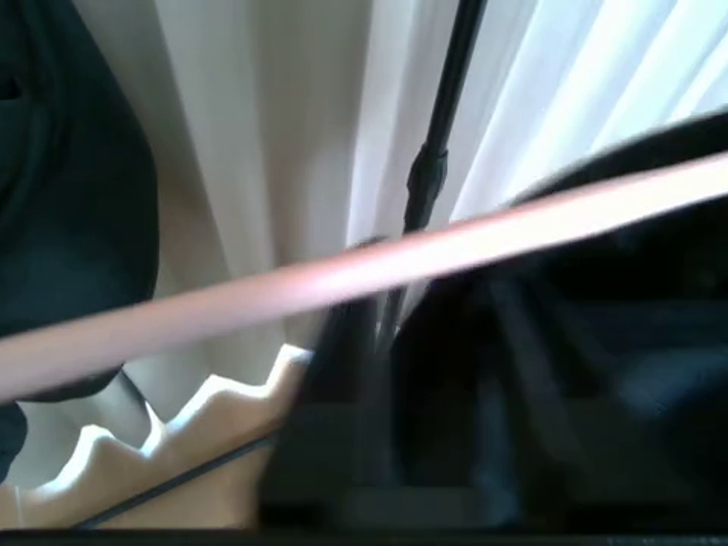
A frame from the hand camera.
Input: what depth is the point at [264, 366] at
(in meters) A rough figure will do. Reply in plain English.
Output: Looking through the camera, the point at [264, 366] is about 1.08m away.
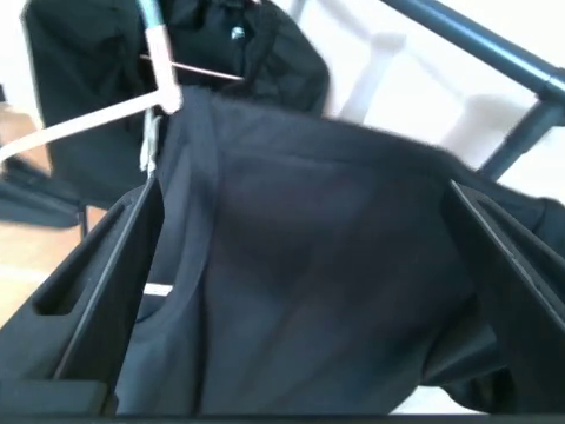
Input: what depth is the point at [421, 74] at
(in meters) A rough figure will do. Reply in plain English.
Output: Looking through the camera, the point at [421, 74] is about 0.48m away.
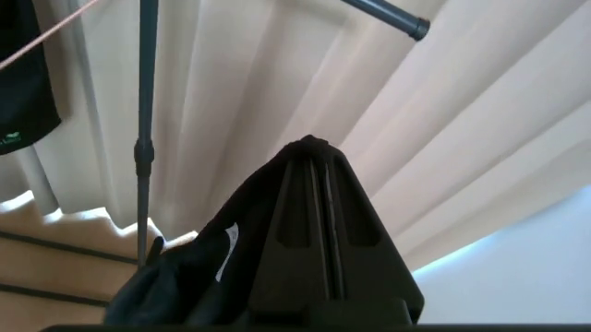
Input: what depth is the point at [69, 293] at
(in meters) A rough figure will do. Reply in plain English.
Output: Looking through the camera, the point at [69, 293] is about 0.97m away.
